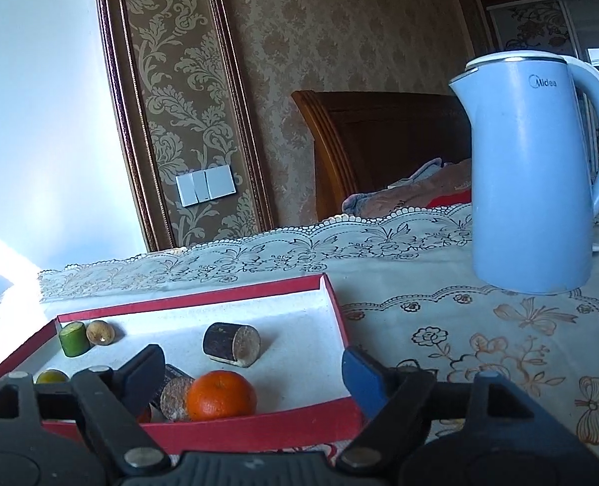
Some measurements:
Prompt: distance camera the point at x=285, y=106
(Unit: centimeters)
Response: 125.1 centimeters

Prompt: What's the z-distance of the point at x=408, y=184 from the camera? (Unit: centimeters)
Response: 142.8 centimeters

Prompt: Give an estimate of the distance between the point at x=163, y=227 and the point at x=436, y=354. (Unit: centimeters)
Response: 84.7 centimeters

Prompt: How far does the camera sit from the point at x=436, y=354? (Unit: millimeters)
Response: 255 millimeters

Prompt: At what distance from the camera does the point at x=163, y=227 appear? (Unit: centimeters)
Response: 94.9 centimeters

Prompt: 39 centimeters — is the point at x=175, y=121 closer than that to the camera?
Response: no

